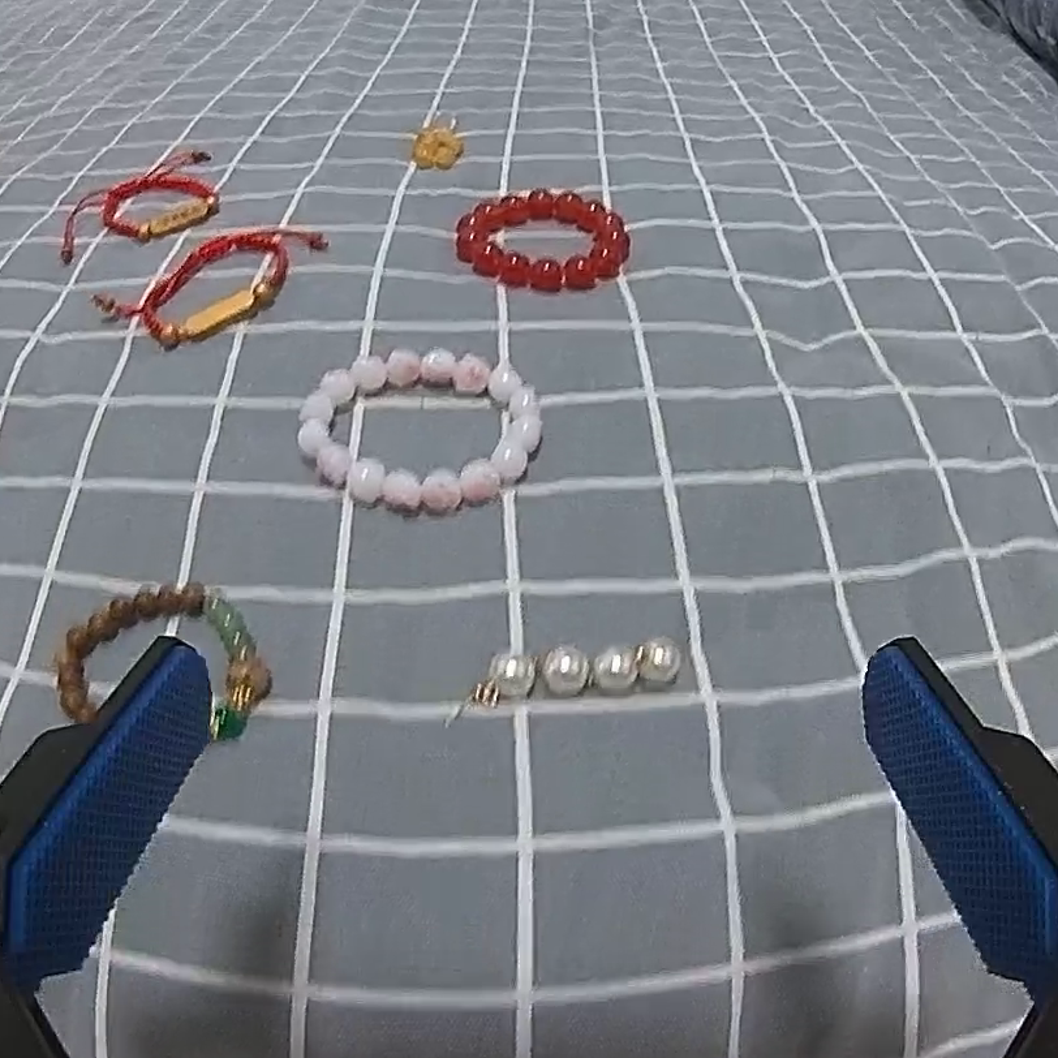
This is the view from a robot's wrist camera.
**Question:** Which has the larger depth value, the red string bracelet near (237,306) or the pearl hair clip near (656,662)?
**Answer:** red string bracelet

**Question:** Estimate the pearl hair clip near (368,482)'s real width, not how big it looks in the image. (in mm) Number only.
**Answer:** 78

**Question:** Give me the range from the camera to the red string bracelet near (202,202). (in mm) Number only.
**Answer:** 360

